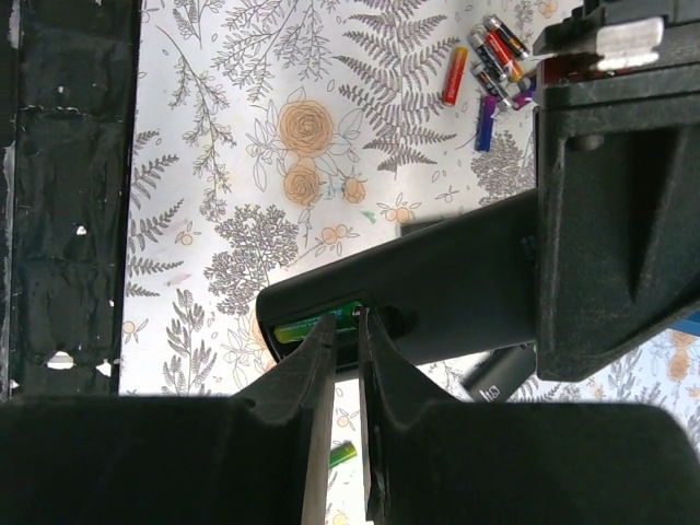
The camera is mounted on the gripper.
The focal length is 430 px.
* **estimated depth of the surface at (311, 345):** 11 centimeters
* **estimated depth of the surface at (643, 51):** 7 centimeters
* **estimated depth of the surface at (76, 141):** 28 centimeters
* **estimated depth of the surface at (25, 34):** 26 centimeters
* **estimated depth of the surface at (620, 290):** 11 centimeters
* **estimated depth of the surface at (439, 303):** 14 centimeters
